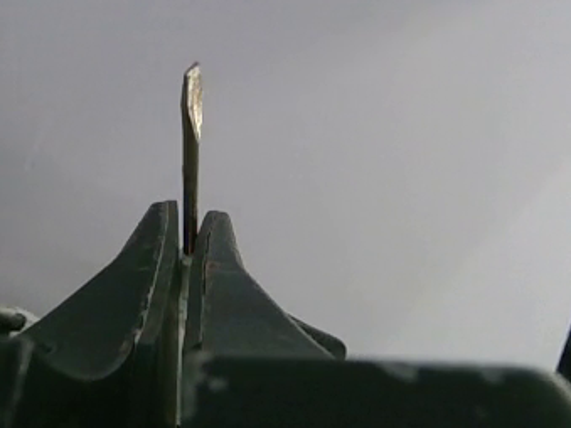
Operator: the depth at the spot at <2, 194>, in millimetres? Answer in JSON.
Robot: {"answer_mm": 776}
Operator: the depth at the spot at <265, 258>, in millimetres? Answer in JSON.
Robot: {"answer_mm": 872}
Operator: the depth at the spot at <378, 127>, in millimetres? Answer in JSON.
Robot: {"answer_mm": 835}
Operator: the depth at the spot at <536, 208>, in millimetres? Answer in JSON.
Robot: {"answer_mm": 922}
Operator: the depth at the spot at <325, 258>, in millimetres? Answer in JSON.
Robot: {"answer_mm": 888}
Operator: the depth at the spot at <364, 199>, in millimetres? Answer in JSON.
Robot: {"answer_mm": 868}
